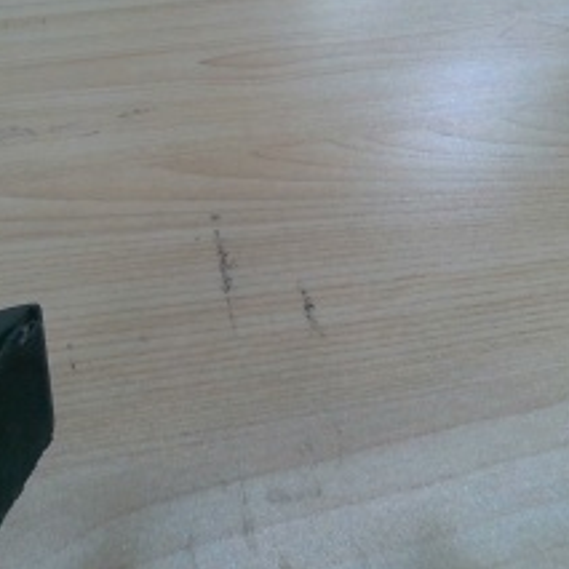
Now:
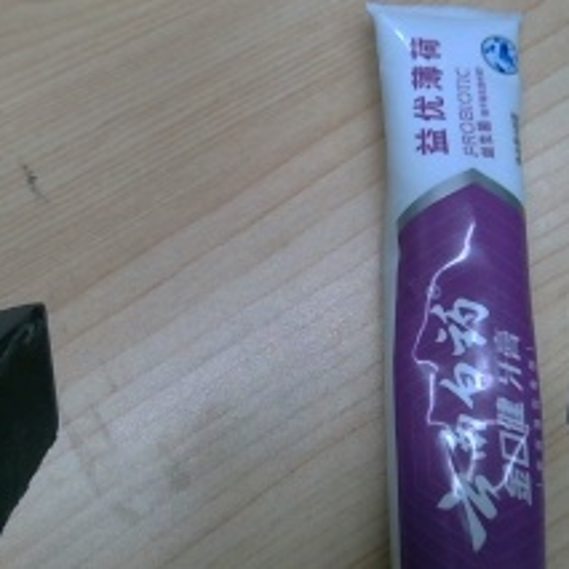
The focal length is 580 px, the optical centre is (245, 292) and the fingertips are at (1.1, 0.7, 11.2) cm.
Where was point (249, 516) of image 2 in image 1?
out of view
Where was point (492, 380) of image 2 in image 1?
out of view
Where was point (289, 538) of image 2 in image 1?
out of view
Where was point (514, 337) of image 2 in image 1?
out of view
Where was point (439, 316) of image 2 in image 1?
out of view
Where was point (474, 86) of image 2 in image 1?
out of view
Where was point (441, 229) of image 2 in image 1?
out of view
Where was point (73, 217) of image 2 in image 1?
[350, 363]
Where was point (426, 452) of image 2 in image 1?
out of view
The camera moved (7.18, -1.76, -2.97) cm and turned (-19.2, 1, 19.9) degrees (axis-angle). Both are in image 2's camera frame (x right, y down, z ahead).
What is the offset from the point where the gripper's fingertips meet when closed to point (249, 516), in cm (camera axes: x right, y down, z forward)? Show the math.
Same point in image 1: out of view, so can't triangulate
Estimated depth ≈ 14.5 cm
Right of the camera = (x − centre x) × depth / focal length = (249 − 245) × 14.5 / 580 = 0.1 cm
Down from the camera = (y − centre y) × depth / focal length = (516 − 292) × 14.5 / 580 = 5.6 cm
Offset = (right, down, depth) − fingertips = (0.1, 5.6, 14.5) − (1.1, 0.7, 11.2) = (-1.0, 4.9, 3.3) cm
Between the fingers? no
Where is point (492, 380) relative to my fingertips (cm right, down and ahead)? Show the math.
Same point in image 1: out of view, so can't triangulate
Estimated depth ≈ 12.9 cm
Right of the camera = (x − centre x) × depth / focal length = (492 − 245) × 12.9 / 580 = 5.5 cm
Down from the camera = (y − centre y) × depth / focal length = (380 − 292) × 12.9 / 580 = 2.0 cm
Offset = (right, down, depth) − fingertips = (5.5, 2.0, 12.9) − (1.1, 0.7, 11.2) = (4.4, 1.3, 1.7) cm
Between the fingers? maybe
